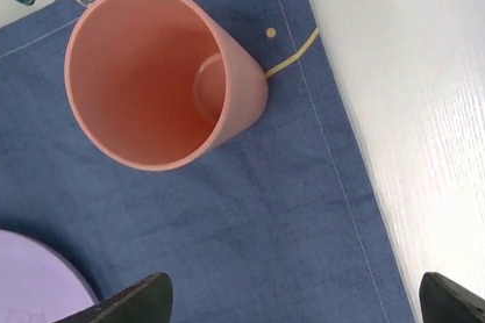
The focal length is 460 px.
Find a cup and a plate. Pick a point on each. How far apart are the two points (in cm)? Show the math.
Cup: at (162, 86), depth ≈ 30.0 cm
Plate: at (5, 286), depth ≈ 40.5 cm
Offset across the image ≈ 22.9 cm
Depth offset = 40.5 − 30.0 = 10.5 cm
Straight-line distance = √(offset across the image² + depth offset²) = √(22.9² + 10.5²) = 25.2 cm
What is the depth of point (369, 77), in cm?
32.7
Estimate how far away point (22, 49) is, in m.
0.353
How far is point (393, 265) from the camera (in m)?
0.349
